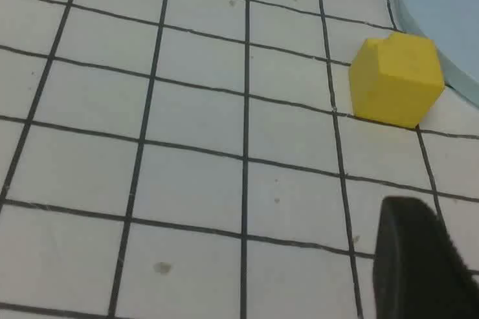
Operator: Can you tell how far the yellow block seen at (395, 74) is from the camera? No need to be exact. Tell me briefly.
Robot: Roughly 288 millimetres from the viewpoint.
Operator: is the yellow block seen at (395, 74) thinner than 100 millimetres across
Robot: yes
